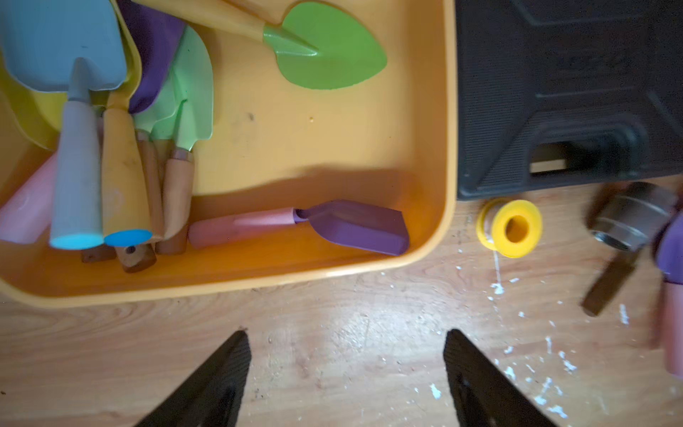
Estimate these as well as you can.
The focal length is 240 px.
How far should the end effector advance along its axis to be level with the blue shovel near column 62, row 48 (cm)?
About 14.6cm.
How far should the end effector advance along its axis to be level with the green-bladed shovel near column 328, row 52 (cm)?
About 19.3cm.
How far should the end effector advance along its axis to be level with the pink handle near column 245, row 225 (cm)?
About 12.2cm.
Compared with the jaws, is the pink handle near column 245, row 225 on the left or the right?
Hmm, left.
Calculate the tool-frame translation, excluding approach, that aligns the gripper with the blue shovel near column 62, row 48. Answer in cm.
It's 21.0cm to the left and 10.6cm up in the gripper's frame.
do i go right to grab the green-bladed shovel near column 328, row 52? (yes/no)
no
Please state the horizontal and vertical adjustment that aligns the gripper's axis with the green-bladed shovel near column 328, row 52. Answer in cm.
You'd move 1.5cm to the left and 10.7cm up.
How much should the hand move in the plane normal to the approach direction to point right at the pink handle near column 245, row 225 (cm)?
Move 8.9cm to the left and 2.2cm down.
